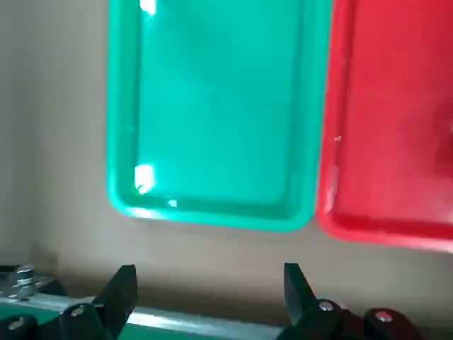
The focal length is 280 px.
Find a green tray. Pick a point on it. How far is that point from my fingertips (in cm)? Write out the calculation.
Where the fingertips would meet: at (212, 267), depth ≈ 15.6 cm
Green tray: at (216, 85), depth ≈ 34.9 cm
Ahead = object depth - fingertip depth = 34.9 - 15.6 = 19.3 cm
Right of the fingertips ≈ -0.6 cm
Down from the fingertips ≈ -16.4 cm
Total distance = sqrt(ahead^2 + right^2 + down^2) = sqrt(19.3^2 + (-0.6)^2 + (-16.4)^2) = 25.3 cm
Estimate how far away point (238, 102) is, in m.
0.35
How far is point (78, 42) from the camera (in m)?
0.38
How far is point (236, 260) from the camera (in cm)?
36.7
